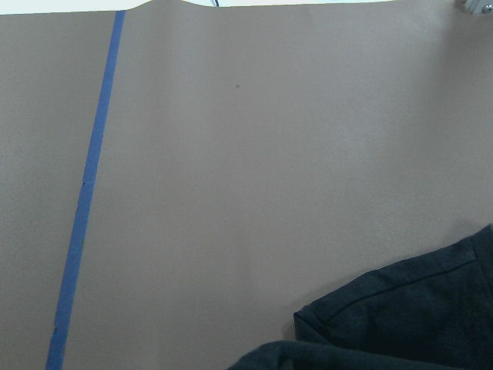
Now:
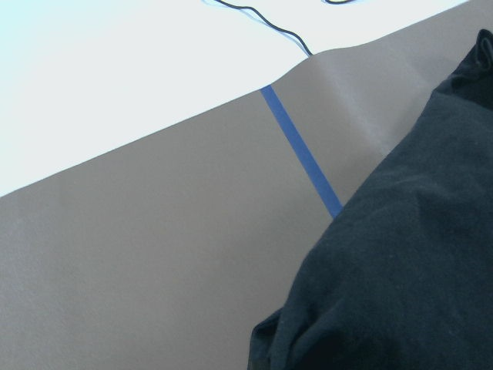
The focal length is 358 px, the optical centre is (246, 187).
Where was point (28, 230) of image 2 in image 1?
out of view
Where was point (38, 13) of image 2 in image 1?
out of view
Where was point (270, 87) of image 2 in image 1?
[124, 13]
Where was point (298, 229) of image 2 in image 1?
[74, 106]
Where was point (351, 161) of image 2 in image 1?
[141, 77]
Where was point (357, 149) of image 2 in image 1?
[150, 71]
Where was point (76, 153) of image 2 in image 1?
out of view
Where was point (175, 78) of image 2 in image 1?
out of view
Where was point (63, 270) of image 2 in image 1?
out of view
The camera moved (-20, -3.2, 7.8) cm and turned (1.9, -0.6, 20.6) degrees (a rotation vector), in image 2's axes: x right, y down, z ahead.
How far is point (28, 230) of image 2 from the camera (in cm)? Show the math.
In image 1: out of view, so can't triangulate
Depth: about 28.8 cm
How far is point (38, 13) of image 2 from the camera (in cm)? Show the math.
In image 1: out of view, so can't triangulate
Depth: about 64.0 cm
